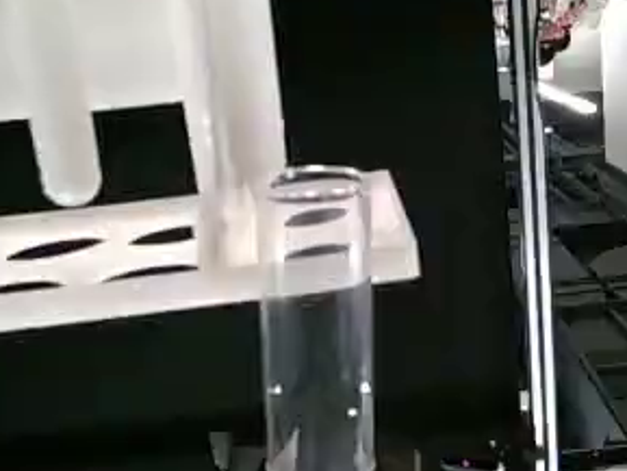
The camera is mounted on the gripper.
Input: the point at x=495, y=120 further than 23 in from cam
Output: yes
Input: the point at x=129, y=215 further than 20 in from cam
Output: no
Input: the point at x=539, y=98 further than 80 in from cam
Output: no
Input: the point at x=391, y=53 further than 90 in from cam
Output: no
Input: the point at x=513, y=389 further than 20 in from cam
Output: yes
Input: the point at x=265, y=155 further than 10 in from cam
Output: no
